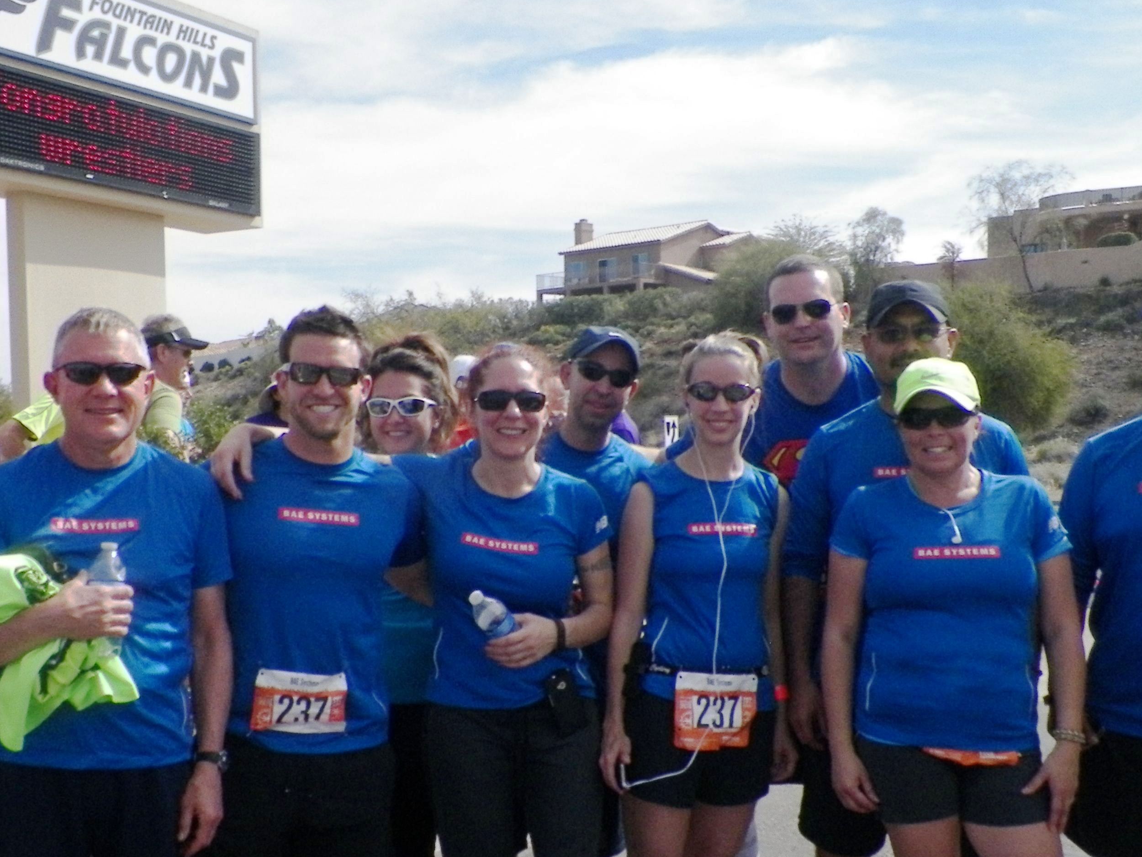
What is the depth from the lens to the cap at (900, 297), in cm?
312.0
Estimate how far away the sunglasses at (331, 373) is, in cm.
280.0
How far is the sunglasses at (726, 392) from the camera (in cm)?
309.0
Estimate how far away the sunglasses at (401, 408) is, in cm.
327.0
